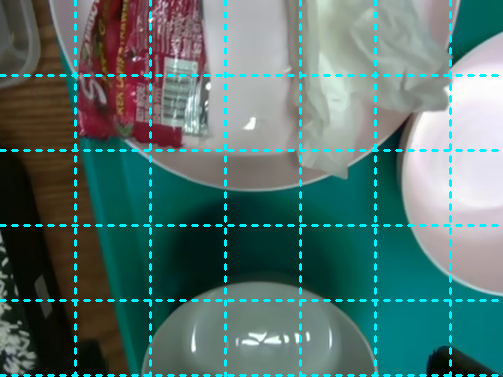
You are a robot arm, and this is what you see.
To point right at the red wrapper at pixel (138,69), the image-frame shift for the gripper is up.
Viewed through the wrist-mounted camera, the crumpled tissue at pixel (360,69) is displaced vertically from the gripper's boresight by 5 centimetres up.
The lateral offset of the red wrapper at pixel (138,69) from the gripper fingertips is 6 centimetres left.
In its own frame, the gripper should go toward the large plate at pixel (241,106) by 1 centimetre left and 3 centimetres up.
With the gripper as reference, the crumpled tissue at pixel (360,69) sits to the right.
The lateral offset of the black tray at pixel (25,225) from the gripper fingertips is 13 centimetres left.
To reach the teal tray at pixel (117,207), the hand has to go left.
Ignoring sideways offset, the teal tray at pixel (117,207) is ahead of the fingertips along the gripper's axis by 13 centimetres.
